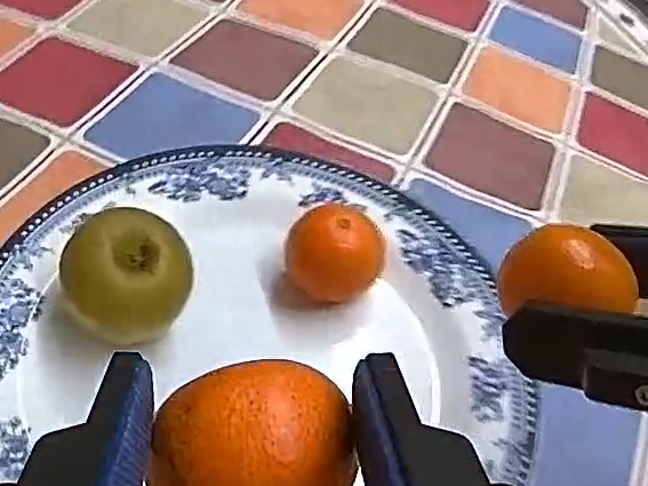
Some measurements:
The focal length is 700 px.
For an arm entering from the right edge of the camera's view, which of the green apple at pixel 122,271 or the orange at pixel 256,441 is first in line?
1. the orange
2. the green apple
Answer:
1
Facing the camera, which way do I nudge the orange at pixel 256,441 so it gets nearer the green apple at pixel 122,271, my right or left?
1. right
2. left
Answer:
1
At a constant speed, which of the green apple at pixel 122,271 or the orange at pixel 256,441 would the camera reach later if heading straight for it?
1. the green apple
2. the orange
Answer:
1
